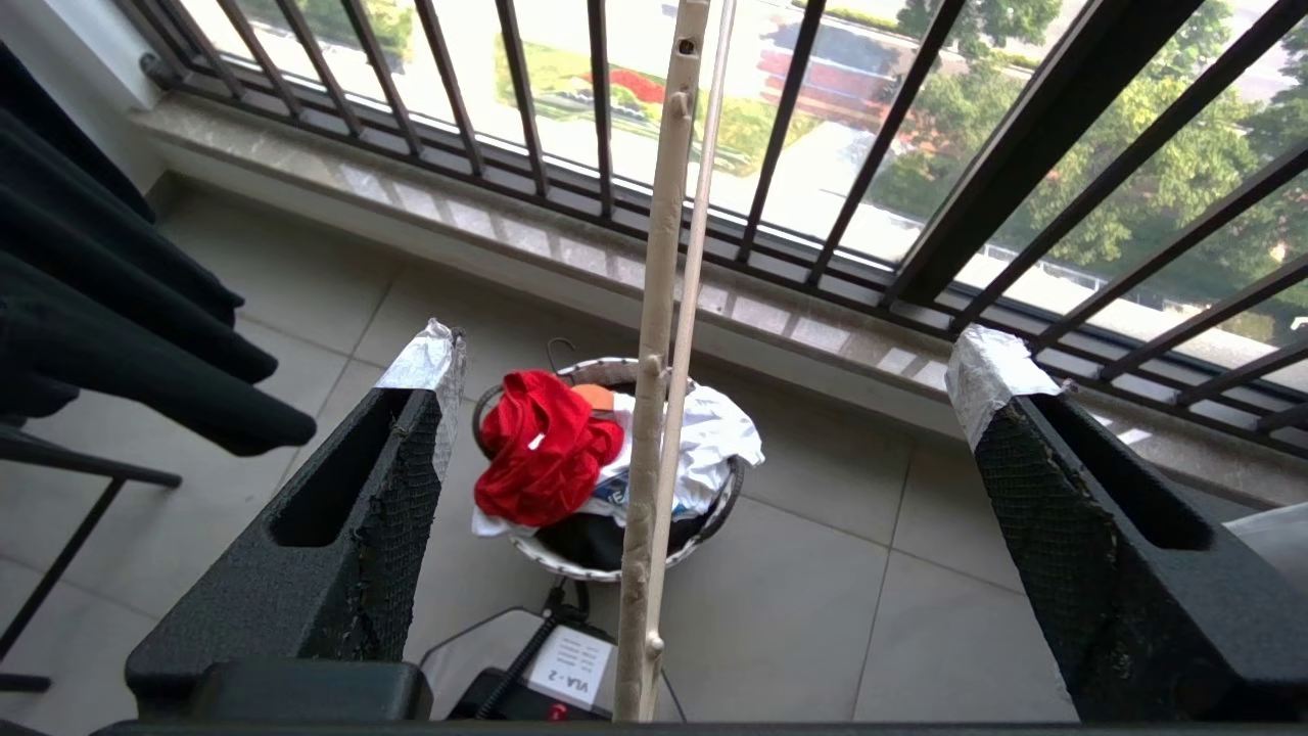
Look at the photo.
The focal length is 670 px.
The red garment width? Report lengths in inches. Round it.
approx. 8 in
Which one is less deep in the scene, the red garment or the laundry basket?
the red garment
I need the actual distance from the red garment near (538,481) to the laundry basket near (606,371), not the on-screen one. Report lengths in inches. Round it.
approx. 9 in
